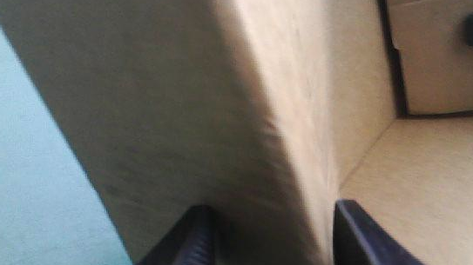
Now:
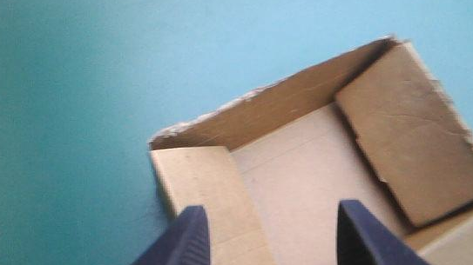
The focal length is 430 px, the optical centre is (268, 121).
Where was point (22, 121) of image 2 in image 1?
out of view
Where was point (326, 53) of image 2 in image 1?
hidden
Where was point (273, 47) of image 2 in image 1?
hidden
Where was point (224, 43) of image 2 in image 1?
hidden
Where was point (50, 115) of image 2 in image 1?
out of view
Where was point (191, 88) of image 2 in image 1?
[43, 120]
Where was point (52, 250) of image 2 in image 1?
out of view
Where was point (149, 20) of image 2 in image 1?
out of view
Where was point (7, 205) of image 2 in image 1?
out of view
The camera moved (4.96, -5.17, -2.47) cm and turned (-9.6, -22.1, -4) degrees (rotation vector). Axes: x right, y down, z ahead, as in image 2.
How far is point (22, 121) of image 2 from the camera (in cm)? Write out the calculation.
Match in image 1: out of view, so can't triangulate
Estimated depth ≈ 48.2 cm
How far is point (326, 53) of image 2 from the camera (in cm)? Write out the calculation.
Match in image 1: hidden, so can't triangulate
Estimated depth ≈ 57.9 cm
